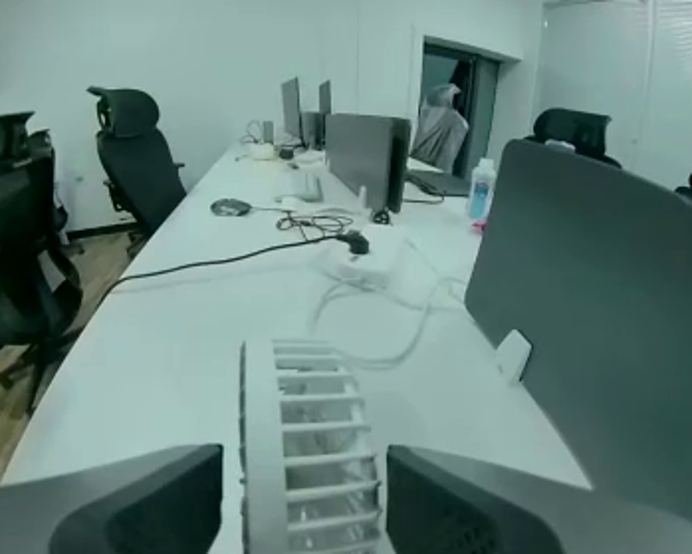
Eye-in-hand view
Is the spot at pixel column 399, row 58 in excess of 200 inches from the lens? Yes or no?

No.

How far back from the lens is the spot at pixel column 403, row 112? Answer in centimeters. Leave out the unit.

263.0

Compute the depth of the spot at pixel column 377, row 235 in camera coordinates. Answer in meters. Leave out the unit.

0.611

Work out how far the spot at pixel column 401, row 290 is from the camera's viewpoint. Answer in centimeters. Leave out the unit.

48.6

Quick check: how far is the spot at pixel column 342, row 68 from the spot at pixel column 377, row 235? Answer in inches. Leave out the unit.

95.7

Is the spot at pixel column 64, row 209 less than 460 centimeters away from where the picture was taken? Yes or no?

Yes.

